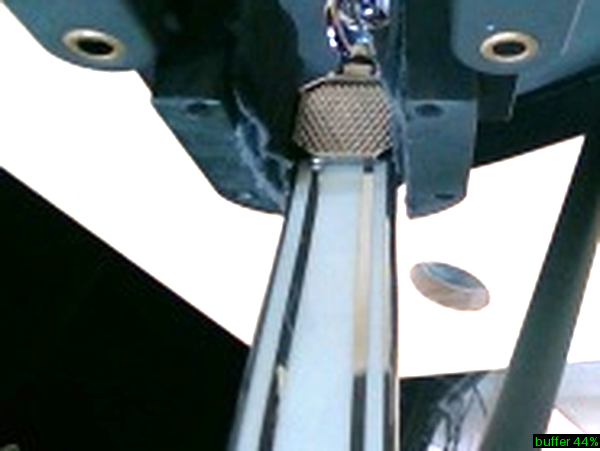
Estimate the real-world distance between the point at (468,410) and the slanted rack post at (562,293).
The 3D distance between the point at (468,410) and the slanted rack post at (562,293) comes to 63.3 inches.

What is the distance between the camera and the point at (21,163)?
Along the camera's viewing axis, the point at (21,163) is 20.3 inches out.

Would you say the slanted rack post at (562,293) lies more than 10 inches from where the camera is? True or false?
false

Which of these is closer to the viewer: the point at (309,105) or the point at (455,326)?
Of the point at (309,105) and the point at (455,326), the shallower in depth is the point at (309,105).

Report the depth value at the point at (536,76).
The point at (536,76) sits 9.7 inches from the camera.

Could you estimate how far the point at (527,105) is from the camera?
The z-distance from the camera to the point at (527,105) is 9.9 inches.

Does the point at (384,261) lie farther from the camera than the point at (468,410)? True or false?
false

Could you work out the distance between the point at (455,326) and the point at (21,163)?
The distance of the point at (455,326) from the point at (21,163) is about 12.4 inches.

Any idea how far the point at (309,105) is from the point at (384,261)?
From the point at (309,105) to the point at (384,261) it is 1.0 inches.

